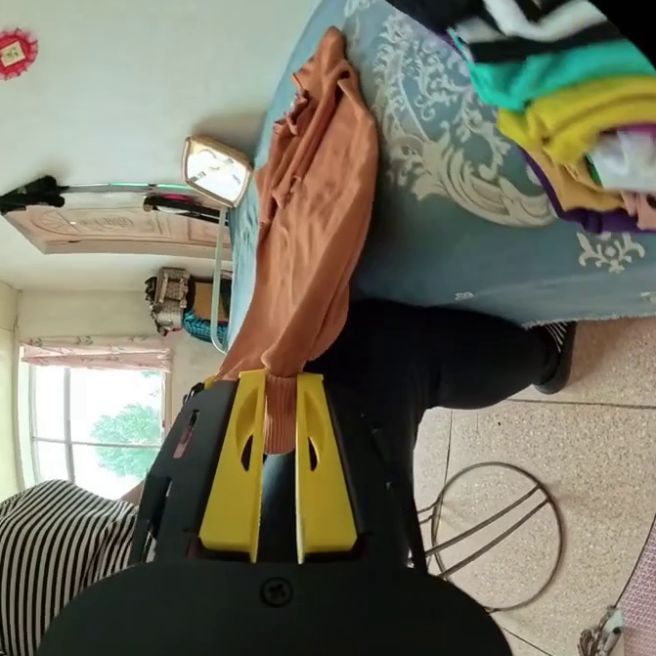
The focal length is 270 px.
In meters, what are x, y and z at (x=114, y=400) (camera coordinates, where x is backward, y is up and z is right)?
(-2.587, -0.790, -2.575)

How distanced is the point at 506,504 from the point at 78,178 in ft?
7.58

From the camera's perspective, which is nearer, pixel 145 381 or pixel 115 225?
pixel 115 225

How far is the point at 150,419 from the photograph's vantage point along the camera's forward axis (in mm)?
2737

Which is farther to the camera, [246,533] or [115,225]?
[115,225]

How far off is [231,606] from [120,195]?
193.2 cm

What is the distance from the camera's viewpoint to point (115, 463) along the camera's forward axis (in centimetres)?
247.1

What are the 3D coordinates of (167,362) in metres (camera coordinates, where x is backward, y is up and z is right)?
(-2.775, -0.342, -1.829)

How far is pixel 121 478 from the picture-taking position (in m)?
2.47

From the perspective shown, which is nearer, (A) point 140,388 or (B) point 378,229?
(B) point 378,229

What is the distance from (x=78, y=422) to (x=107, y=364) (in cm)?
95.8

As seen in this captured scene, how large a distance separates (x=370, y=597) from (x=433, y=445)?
3.108 ft

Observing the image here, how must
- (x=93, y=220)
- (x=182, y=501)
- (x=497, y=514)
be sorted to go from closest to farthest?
(x=182, y=501)
(x=497, y=514)
(x=93, y=220)

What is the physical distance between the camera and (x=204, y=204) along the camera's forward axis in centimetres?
145.2

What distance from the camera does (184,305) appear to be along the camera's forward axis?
2.30 meters

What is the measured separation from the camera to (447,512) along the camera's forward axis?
0.72m

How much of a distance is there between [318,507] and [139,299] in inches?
138.83

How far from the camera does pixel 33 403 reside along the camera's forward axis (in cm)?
206.0

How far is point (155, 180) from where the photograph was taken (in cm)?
121.5

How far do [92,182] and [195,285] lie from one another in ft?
4.94

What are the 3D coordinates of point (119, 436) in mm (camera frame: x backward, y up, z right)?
(-2552, -1261, -2559)

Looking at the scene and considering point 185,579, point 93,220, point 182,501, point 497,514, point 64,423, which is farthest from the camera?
point 64,423

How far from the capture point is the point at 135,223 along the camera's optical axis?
1654mm
